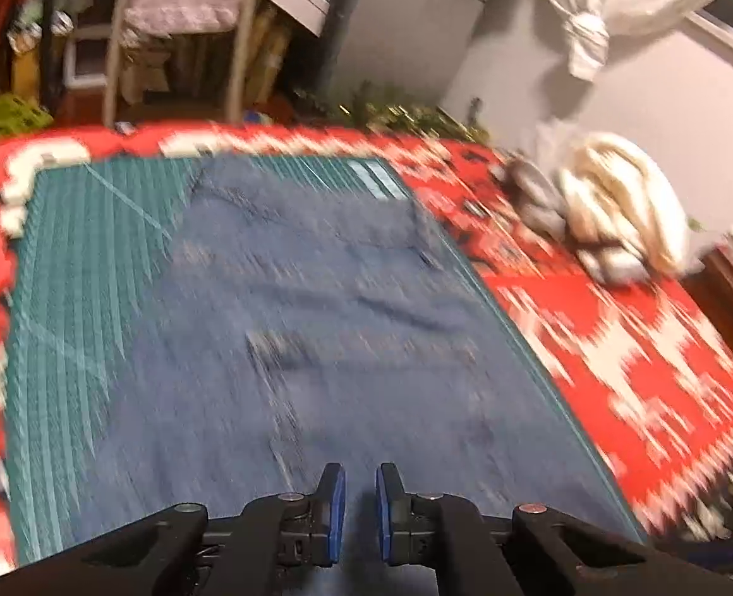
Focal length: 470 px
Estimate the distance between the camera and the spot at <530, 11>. approx. 55.6 inches
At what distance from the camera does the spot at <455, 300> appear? approx. 10.7 inches
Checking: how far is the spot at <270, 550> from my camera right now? approx. 2.9 inches
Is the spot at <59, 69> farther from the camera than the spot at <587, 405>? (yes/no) yes
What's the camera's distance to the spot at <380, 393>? approx. 8.3 inches
